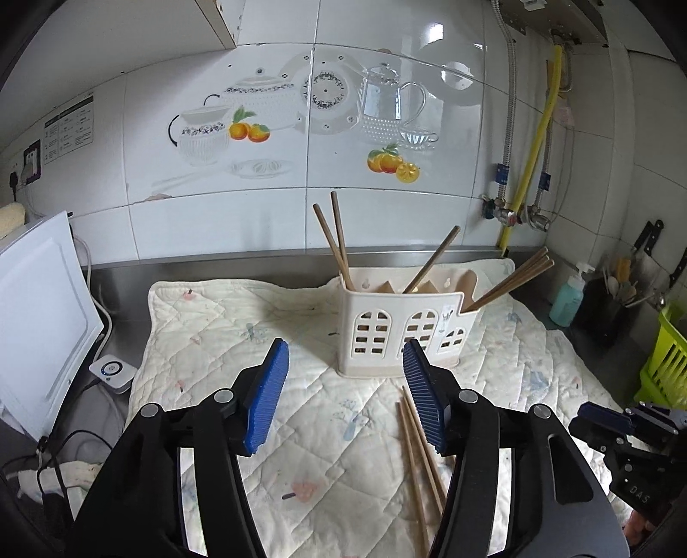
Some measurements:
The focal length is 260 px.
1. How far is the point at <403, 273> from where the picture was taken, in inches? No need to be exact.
approx. 14 inches
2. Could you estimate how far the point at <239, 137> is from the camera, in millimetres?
approx. 345 millimetres
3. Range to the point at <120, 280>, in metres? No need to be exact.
approx. 0.38 metres
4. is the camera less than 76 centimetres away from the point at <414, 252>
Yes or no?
yes
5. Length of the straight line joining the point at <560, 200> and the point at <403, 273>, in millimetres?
approx. 579 millimetres
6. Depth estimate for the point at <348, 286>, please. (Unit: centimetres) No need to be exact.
approx. 32 centimetres
